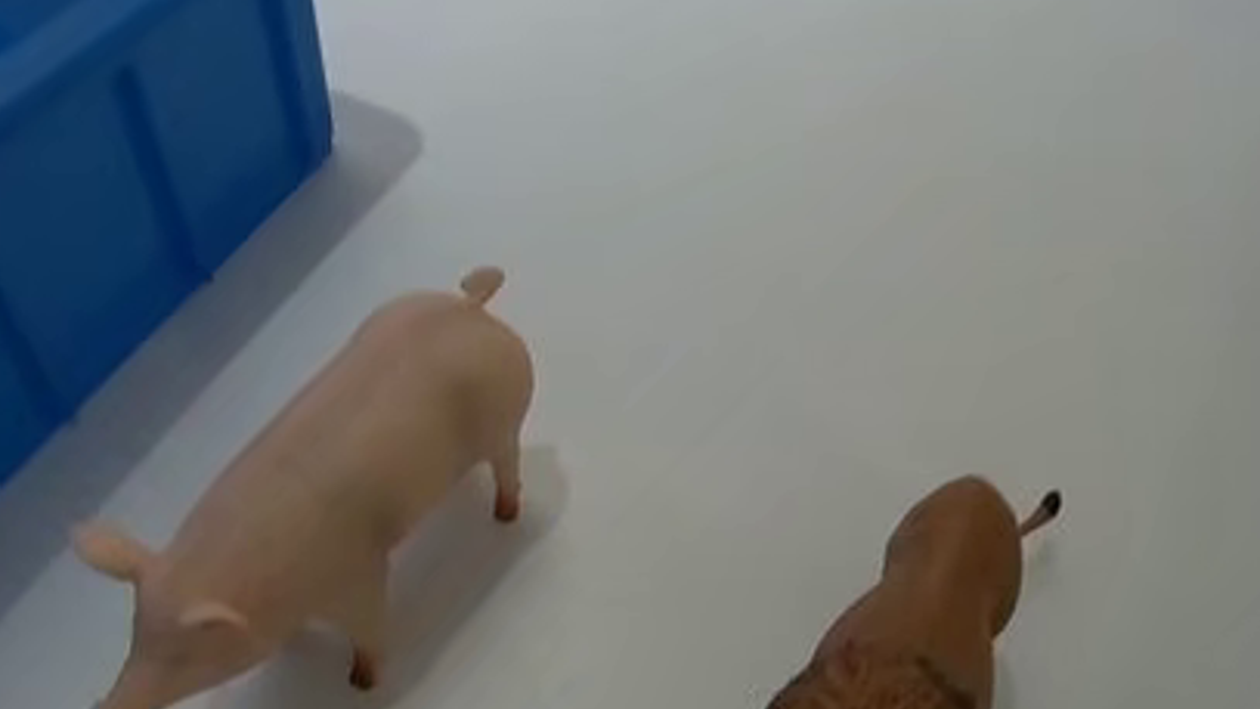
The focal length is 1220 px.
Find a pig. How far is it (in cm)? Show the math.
Position in the image: (332, 512)
Edges: (96, 702), (533, 382)
Apparent size = sqrt((533 - 96)^2 + (702 - 382)^2) = 542 px
Physical size ≈ 8.6 cm
Depth = focal length * physical size / apparent size = 1220 * 8.6 / 542 = 19.4 cm
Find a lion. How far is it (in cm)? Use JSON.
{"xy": [924, 636], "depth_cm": 17.5}
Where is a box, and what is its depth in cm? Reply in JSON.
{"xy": [116, 13], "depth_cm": 22.0}
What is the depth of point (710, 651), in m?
0.231
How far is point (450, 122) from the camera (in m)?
0.330
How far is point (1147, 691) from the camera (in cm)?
23.7
